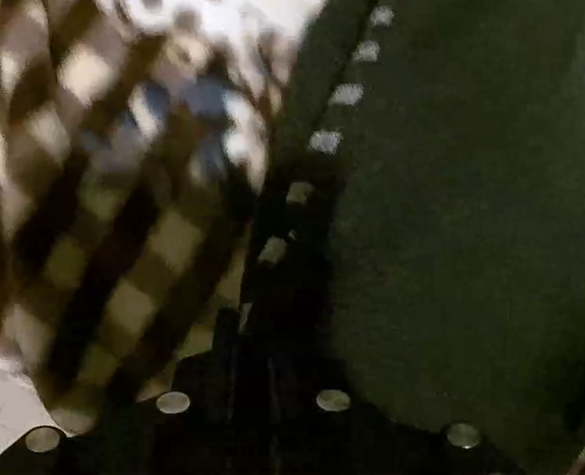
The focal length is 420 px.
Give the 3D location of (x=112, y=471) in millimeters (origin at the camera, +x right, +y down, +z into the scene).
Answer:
(-31, 43, 62)

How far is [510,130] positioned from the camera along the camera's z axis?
0.599ft

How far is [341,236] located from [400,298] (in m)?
0.032

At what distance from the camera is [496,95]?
7.17 inches

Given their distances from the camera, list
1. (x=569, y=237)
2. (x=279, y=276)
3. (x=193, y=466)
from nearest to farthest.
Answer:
(x=193, y=466), (x=279, y=276), (x=569, y=237)

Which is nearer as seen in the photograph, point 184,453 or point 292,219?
point 184,453

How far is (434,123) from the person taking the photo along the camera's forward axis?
168mm

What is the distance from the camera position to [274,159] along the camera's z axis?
147 millimetres

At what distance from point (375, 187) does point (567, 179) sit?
0.408 feet

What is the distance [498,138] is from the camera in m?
0.179

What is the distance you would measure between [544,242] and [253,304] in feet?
0.472

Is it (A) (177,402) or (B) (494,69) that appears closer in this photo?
(A) (177,402)

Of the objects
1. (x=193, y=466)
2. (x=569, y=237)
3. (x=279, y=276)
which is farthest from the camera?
(x=569, y=237)

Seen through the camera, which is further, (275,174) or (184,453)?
(275,174)

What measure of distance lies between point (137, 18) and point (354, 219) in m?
0.112

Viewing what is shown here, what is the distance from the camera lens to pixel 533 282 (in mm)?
173

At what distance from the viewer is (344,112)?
156 millimetres

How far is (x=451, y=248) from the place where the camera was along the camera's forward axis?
0.531ft

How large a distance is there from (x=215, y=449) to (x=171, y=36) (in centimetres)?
14.1

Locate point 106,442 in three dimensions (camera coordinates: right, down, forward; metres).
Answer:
(-0.034, 0.040, 0.069)

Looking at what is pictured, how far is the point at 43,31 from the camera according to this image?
0.123 m

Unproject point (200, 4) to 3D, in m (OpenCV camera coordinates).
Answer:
(-0.035, -0.093, 0.149)

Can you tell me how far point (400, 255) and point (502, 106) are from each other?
9.8cm
